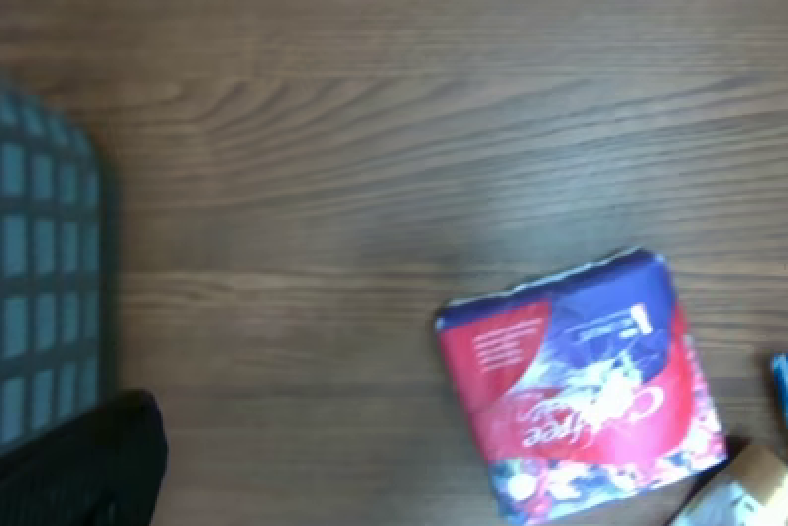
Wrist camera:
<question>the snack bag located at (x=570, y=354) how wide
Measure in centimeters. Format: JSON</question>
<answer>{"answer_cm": 12.7}</answer>
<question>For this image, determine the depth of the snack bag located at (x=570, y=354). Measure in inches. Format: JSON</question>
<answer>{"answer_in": 13.8}</answer>
